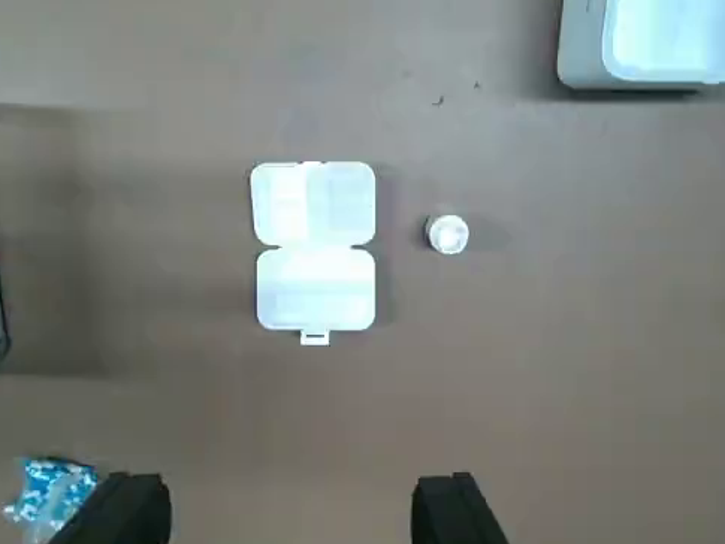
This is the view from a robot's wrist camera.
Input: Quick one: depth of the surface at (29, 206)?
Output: 53.9 cm
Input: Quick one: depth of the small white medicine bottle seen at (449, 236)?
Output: 49.2 cm
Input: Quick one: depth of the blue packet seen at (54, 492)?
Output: 57.7 cm
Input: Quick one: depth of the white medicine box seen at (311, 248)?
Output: 53.3 cm
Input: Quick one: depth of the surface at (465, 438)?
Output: 59.1 cm
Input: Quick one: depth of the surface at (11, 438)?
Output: 59.7 cm
